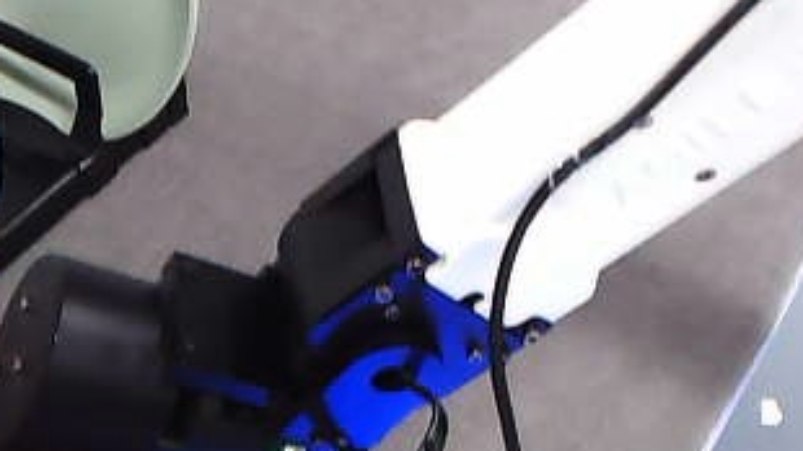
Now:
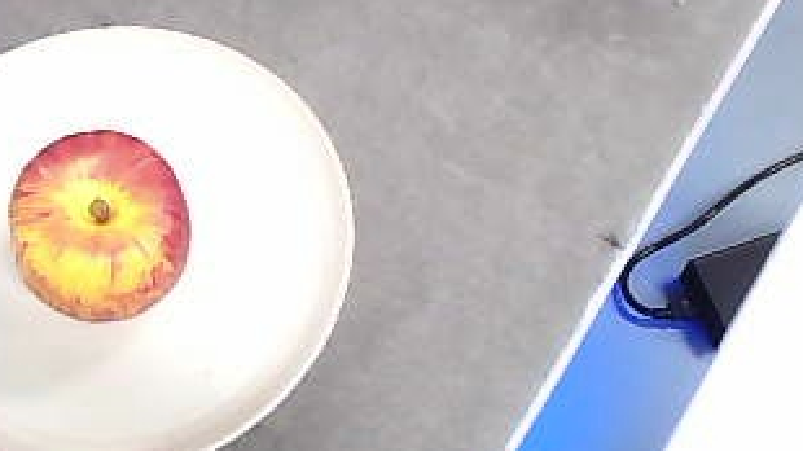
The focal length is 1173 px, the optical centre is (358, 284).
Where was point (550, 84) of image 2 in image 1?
out of view
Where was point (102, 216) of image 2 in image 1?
out of view
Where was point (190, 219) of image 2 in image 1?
out of view
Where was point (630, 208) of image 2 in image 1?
out of view
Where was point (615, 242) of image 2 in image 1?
out of view
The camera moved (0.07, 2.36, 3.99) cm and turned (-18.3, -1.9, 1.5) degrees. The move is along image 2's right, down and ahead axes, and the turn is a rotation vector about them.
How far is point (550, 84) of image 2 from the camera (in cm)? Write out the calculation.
Same point in image 1: out of view, so can't triangulate
Depth by eye: about 53.8 cm
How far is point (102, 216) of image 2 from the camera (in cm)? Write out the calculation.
Same point in image 1: out of view, so can't triangulate
Depth by eye: about 46.0 cm
